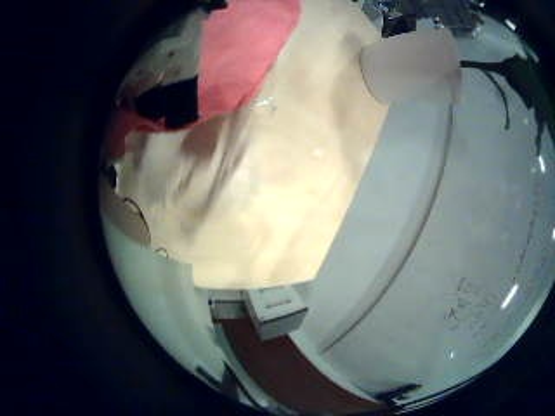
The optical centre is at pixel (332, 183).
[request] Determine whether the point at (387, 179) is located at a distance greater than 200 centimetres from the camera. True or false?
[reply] false
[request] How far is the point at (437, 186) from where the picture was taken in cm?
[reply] 55.0 centimetres
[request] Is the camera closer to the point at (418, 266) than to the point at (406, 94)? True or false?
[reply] false
